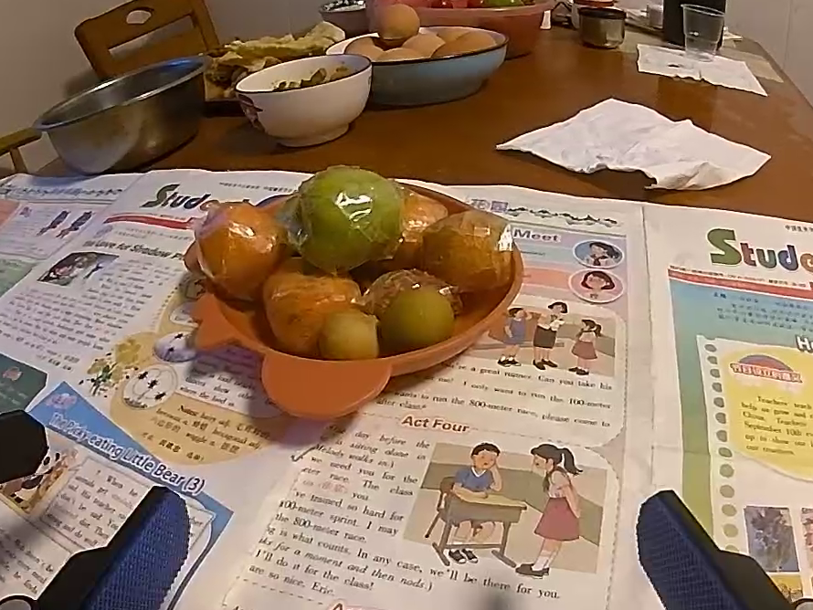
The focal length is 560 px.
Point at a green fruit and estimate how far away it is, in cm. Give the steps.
Position in the image: (416, 318)
Edge pixels: (379, 331), (451, 307)
Apparent span = sqrt((451 - 379)**2 + (331 - 307)**2) = 76 px
Actual span ~ 2.8 cm
Depth = focal length * actual span / apparent span = 560 * 2.8 / 76 = 20.6 cm
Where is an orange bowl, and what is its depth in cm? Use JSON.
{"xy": [309, 387], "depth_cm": 19.0}
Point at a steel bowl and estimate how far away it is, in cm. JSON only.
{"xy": [142, 116], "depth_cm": 41.3}
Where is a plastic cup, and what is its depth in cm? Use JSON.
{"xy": [700, 21], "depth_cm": 60.4}
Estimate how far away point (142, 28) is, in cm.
105.2
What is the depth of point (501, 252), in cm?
22.4
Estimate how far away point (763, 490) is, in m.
0.166
